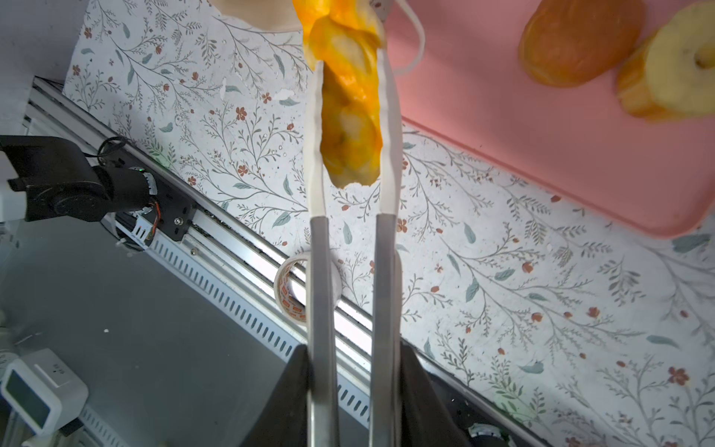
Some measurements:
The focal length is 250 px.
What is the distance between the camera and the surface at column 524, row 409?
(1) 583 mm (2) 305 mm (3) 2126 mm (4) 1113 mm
2
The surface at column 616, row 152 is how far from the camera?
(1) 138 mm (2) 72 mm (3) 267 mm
3
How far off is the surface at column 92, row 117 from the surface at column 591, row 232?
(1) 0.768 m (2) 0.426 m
1
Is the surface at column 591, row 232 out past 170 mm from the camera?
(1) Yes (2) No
1
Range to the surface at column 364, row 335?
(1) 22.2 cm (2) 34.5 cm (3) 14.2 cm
2
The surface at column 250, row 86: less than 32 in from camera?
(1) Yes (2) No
1
